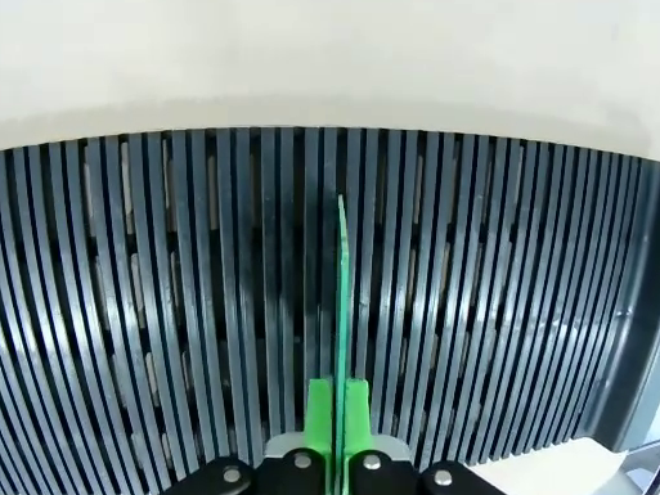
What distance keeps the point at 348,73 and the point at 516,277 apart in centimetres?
11.7

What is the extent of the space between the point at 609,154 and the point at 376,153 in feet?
0.394

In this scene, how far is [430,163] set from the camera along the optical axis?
177 millimetres

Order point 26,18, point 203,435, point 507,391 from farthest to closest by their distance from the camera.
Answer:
point 507,391 → point 203,435 → point 26,18

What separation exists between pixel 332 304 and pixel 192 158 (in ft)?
0.261

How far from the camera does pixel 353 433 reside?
117 millimetres

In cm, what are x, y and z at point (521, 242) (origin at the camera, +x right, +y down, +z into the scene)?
(8.6, -0.3, 19.6)

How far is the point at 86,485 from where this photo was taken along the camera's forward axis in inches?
7.57

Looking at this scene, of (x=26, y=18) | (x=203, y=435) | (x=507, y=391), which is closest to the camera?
(x=26, y=18)

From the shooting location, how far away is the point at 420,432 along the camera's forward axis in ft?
0.733

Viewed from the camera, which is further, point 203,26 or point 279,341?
point 279,341

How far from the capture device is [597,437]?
0.244 m

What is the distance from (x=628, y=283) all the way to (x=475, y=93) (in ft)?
0.443

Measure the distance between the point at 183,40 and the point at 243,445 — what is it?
179 millimetres

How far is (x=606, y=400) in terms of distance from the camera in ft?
0.782

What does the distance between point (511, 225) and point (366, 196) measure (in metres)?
0.071

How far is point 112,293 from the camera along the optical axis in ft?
0.545

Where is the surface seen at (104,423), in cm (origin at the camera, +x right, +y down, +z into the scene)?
(-10.3, 7.8, 18.1)

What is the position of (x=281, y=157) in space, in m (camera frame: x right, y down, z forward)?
(-0.018, -0.033, 0.166)

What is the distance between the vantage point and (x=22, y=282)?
157 mm

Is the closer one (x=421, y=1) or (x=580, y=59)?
(x=421, y=1)

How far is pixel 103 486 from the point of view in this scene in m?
0.191

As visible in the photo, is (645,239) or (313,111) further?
(645,239)
